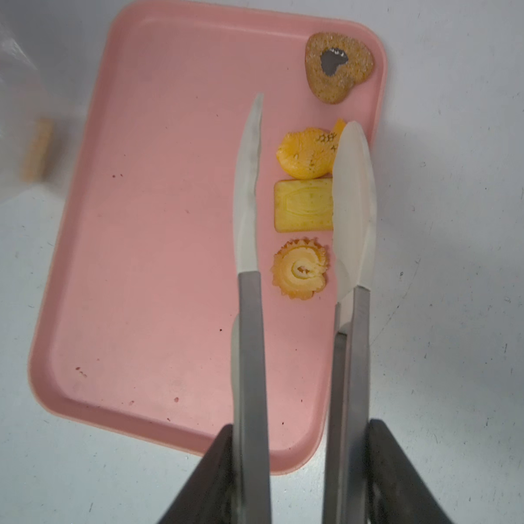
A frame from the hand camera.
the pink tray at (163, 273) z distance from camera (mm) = 223
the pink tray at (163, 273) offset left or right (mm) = left by 95
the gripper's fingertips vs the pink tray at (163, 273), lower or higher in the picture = lower
